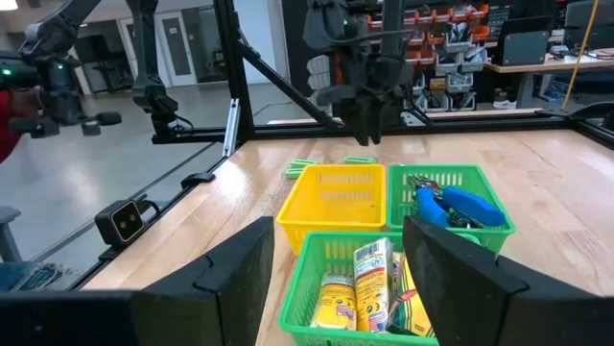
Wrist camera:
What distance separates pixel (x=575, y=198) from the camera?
Approximately 0.411 m.
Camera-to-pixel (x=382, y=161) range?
Approximately 0.597 m.
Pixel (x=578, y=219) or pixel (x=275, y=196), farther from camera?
Pixel (x=275, y=196).
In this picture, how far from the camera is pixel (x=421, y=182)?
Approximately 0.396 m.
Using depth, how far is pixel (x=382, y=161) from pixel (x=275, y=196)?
Approximately 0.222 m.
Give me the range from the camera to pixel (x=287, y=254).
Approximately 0.371 m.
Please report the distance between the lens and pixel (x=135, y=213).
Approximately 0.437 m.
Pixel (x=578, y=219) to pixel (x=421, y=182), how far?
Approximately 0.188 m.
